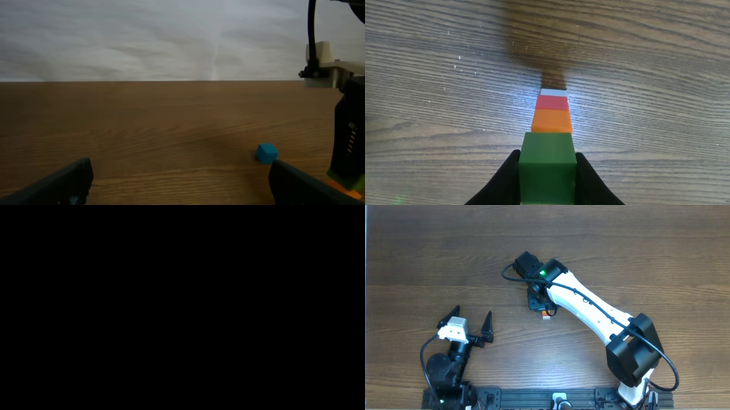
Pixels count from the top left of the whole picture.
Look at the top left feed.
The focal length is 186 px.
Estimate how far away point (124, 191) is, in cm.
27.4
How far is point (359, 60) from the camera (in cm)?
74.6
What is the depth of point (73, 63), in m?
0.566
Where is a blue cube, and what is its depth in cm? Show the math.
Position in the image: (266, 153)
Opposite edges: (266, 143), (266, 163)
Size in the image = 163 - 143 = 20 px
Actual size ≈ 3.7 cm
Depth = focal length * actual size / size in the image = 186 * 3.7 / 20 = 34.4 cm
